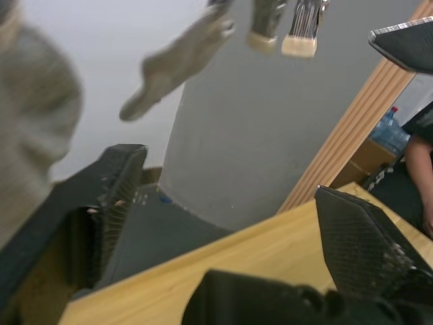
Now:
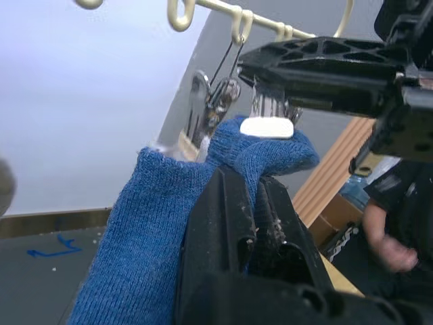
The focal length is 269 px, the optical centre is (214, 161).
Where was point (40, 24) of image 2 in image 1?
out of view
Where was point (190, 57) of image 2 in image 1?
out of view
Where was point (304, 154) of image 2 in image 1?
moved
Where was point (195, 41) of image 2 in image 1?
out of view
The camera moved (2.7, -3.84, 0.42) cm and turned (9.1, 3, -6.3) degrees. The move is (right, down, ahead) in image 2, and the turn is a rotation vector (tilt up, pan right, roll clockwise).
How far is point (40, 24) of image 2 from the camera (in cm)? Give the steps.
Match in image 1: out of view, so can't triangulate
Depth by eye ≈ 65.8 cm
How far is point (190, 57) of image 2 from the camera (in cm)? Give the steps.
Match in image 1: out of view, so can't triangulate
Depth by eye ≈ 94.9 cm
